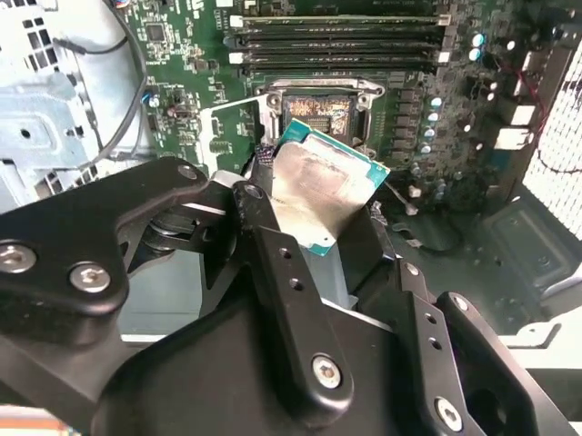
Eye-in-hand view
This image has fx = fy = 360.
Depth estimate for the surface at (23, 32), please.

246 millimetres

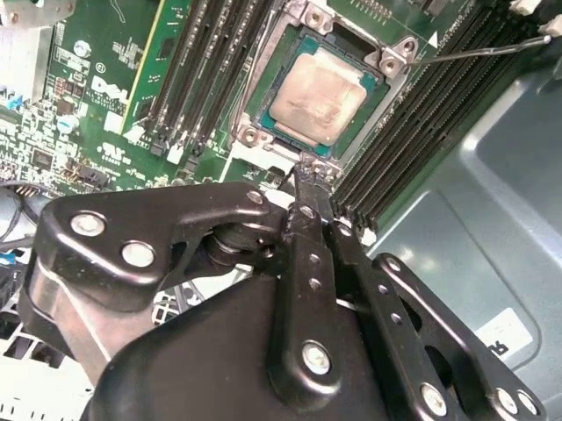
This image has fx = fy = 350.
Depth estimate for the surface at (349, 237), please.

125 millimetres

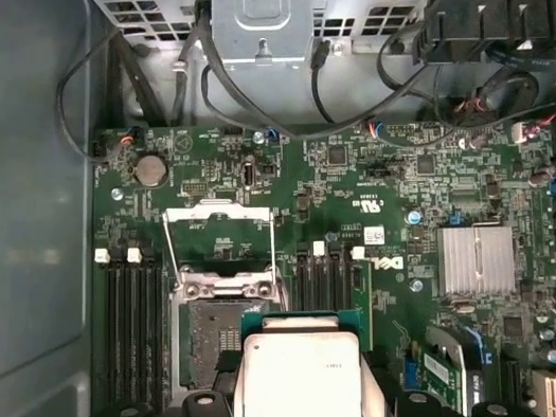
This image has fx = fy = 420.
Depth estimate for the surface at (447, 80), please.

276 millimetres

